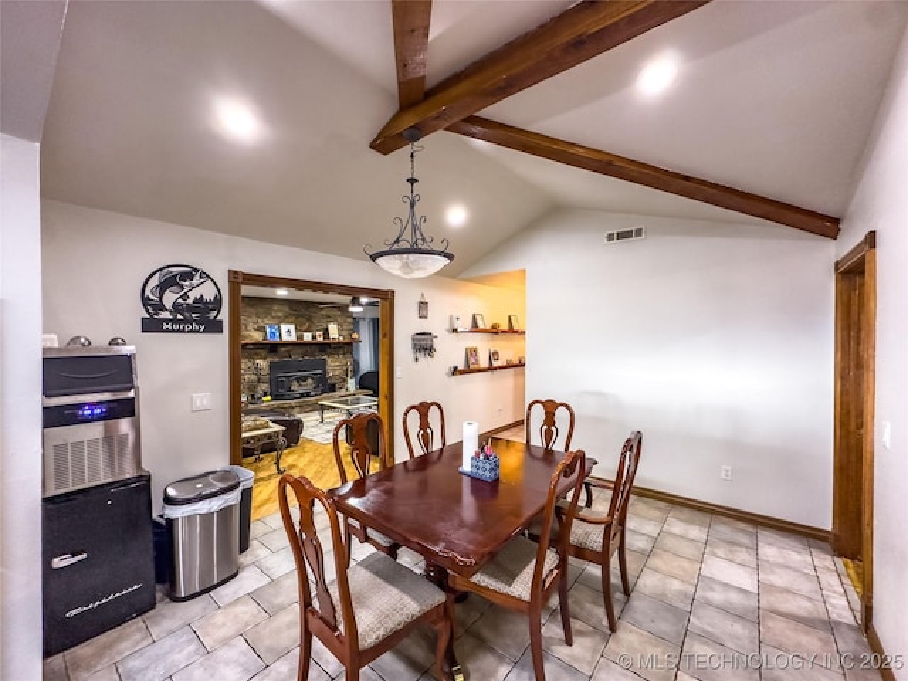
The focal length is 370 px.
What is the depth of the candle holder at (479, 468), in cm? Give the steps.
Edges: (458, 469), (500, 469)
Real size ≈ 24.1 cm
Size in pixels = 500 − 458 = 42 px
Depth = focal length × real size / size in pixels = 370 × 24.1 / 42 = 212.3 cm
